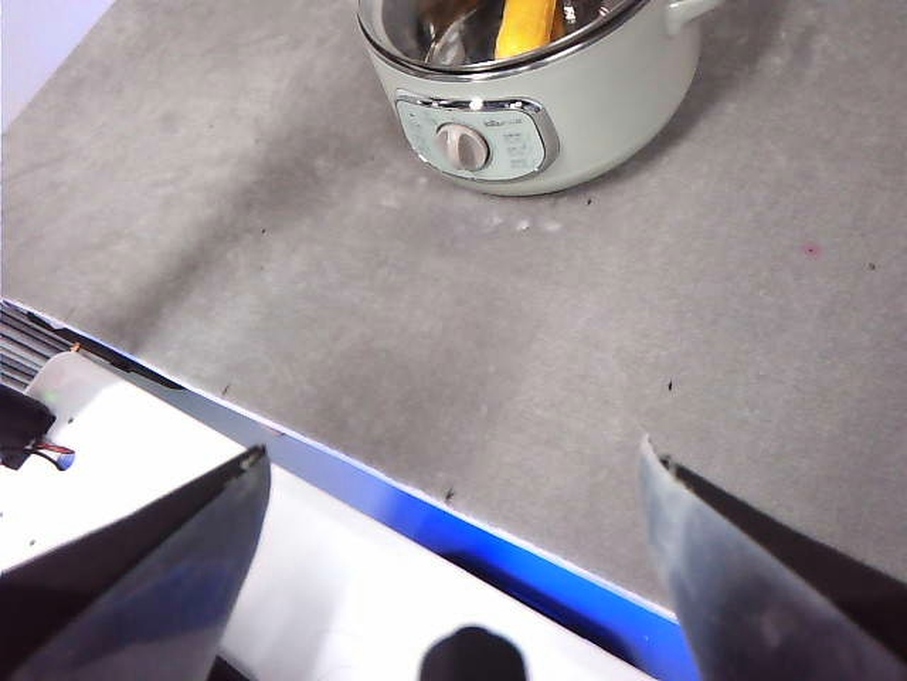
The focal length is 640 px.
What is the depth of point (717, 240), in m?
0.450
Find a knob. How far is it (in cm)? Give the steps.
Position in the image: (464, 148)
Edges: (442, 126), (482, 166)
Size in pixels = sqrt((482 - 442)^2 + (166 - 126)^2) = 57 px
Real size ≈ 3.9 cm
Depth = focal length * real size / size in pixels = 640 * 3.9 / 57 = 43.8 cm
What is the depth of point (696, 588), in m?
0.108
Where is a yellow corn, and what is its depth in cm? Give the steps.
Position in the image: (517, 31)
Edges: (500, 25), (550, 33)
Size in pixels = sqrt((550 - 500)^2 + (33 - 25)^2) = 51 px
Real size ≈ 4.1 cm
Depth = focal length * real size / size in pixels = 640 * 4.1 / 51 = 51.5 cm
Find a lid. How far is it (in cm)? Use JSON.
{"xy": [451, 36], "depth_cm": 55.3}
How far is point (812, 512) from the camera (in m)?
0.358
